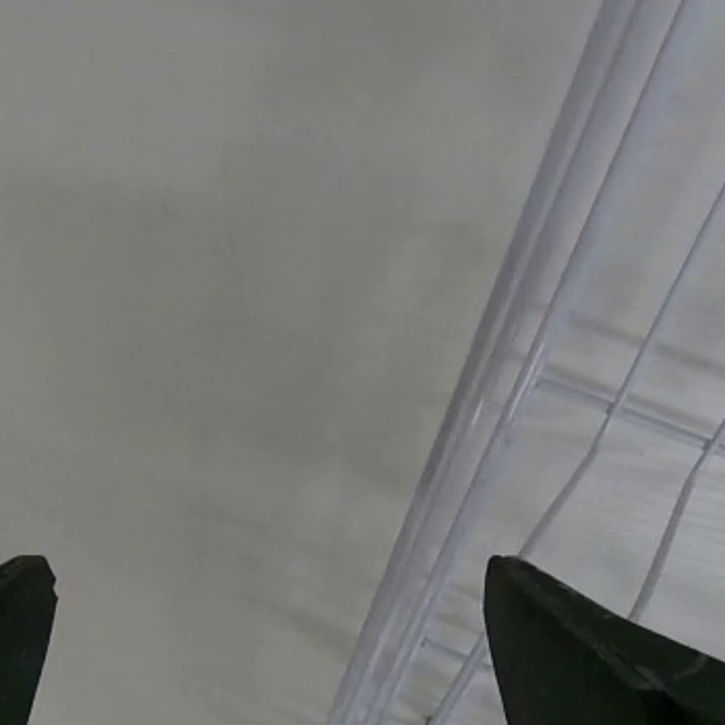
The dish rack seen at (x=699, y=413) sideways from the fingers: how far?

5.0 inches right.

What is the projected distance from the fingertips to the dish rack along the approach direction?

3.4 inches.

